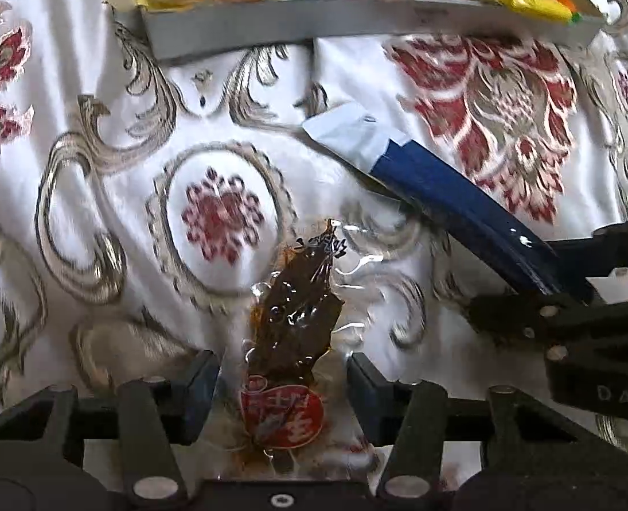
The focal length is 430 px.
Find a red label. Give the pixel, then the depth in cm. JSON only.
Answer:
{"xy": [285, 417], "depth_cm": 13.7}

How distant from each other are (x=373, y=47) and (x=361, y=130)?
0.072m

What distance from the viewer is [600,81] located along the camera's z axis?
26.9 centimetres

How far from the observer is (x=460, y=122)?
22.8 cm

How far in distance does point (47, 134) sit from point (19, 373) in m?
0.103

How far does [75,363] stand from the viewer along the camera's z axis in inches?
5.24

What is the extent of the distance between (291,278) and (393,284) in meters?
0.050

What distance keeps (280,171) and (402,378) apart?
105 millimetres

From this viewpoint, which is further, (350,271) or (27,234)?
(350,271)

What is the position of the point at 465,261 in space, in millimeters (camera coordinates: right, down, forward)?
(73, 3, 200)

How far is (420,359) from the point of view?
18.1 cm

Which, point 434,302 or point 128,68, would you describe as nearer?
point 434,302

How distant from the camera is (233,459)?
0.140 meters

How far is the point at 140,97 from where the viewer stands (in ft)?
0.694

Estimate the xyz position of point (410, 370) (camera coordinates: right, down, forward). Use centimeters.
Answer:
(4.2, 4.9, 17.8)

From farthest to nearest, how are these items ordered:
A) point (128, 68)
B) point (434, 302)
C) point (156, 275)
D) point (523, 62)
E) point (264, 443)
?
point (523, 62)
point (128, 68)
point (434, 302)
point (156, 275)
point (264, 443)

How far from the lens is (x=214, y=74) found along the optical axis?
0.231 m

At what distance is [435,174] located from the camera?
0.590 feet
